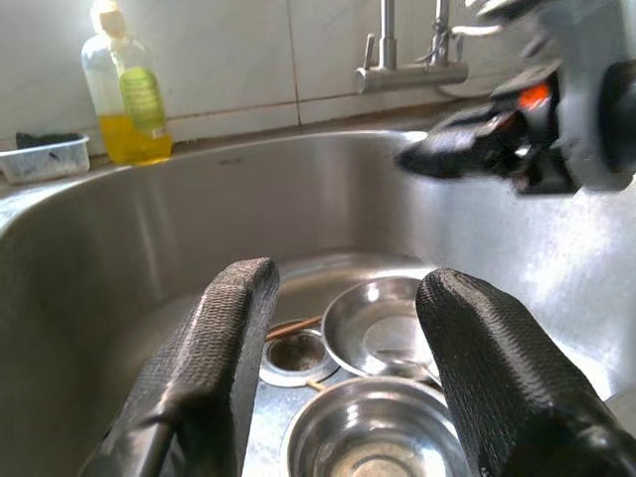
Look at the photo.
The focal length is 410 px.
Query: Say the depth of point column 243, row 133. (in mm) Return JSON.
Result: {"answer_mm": 555}
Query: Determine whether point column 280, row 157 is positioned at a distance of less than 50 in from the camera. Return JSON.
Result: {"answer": true}
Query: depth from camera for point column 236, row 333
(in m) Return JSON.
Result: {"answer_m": 0.066}
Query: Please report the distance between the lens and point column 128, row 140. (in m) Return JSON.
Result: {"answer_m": 0.440}
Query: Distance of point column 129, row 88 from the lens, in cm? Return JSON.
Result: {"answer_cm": 42.2}
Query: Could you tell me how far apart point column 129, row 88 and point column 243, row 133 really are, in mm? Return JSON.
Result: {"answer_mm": 164}
